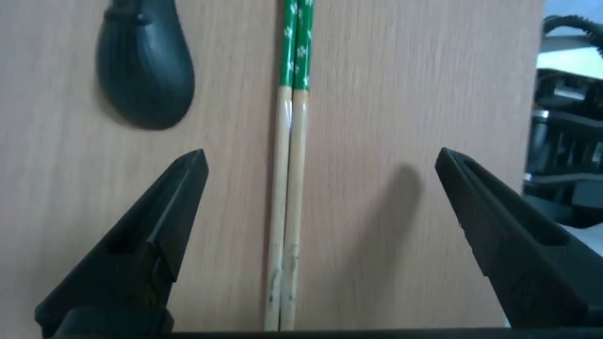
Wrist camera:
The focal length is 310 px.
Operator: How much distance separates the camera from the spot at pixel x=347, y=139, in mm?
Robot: 140
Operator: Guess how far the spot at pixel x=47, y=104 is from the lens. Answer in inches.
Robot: 5.7
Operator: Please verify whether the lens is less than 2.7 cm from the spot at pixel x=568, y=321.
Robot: No.
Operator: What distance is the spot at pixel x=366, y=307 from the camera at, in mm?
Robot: 143
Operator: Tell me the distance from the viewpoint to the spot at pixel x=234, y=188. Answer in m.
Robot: 0.147
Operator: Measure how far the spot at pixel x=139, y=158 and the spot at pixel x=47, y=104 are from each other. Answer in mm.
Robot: 51
